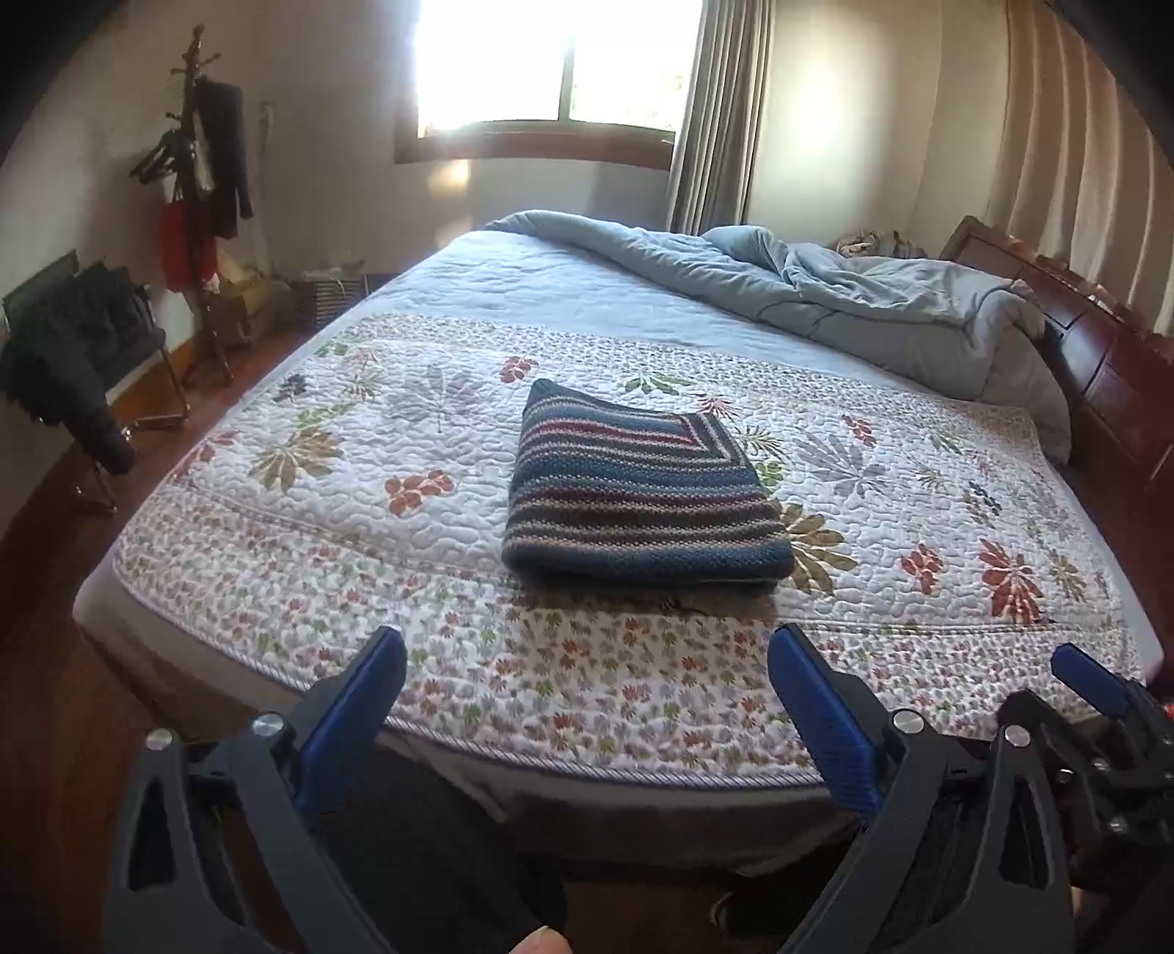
**Let me know the depth of the striped knit sweater at <617, 492>. Answer in centimetres. A rough figure will do.**
39 cm

**distance the striped knit sweater at <617, 492> and the quilt at <344, 501>
Answer in centimetres. A rough figure will do.**
29 cm

**With the gripper opened to 38 cm, will the striped knit sweater at <617, 492> fit between the fingers?**
yes

